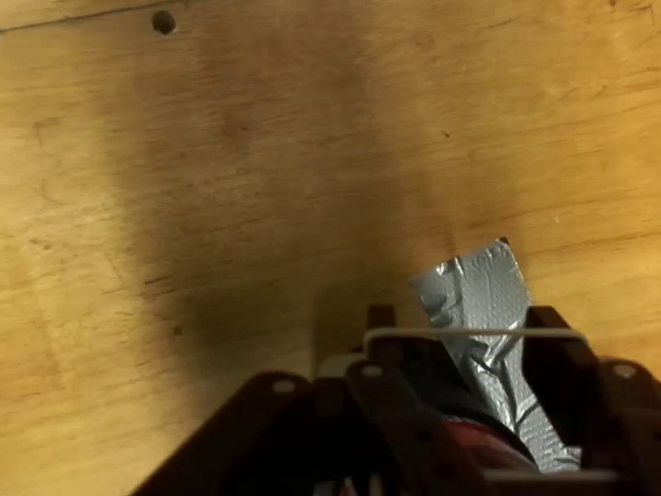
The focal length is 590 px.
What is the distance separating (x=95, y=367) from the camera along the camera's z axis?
26.2 cm

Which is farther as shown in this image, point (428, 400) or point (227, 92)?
point (227, 92)

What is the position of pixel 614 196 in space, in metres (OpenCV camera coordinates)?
(0.131, -0.024, 0.269)

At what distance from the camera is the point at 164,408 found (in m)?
0.264

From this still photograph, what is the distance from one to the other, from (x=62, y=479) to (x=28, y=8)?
0.199 metres

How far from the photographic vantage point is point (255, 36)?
10.01 inches

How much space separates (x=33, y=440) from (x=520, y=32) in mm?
278

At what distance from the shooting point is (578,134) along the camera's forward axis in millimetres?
266

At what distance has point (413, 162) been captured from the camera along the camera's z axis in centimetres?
26.3

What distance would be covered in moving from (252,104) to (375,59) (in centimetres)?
5.7

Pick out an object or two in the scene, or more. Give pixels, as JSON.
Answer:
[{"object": "band", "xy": [474, 334]}]

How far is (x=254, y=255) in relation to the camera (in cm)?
26.2

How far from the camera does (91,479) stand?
0.265m

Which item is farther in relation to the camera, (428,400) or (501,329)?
(501,329)

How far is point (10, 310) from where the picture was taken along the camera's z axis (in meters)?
0.258

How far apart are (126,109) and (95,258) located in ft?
0.212

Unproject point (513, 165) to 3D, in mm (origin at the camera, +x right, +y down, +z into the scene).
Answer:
(83, -37, 265)
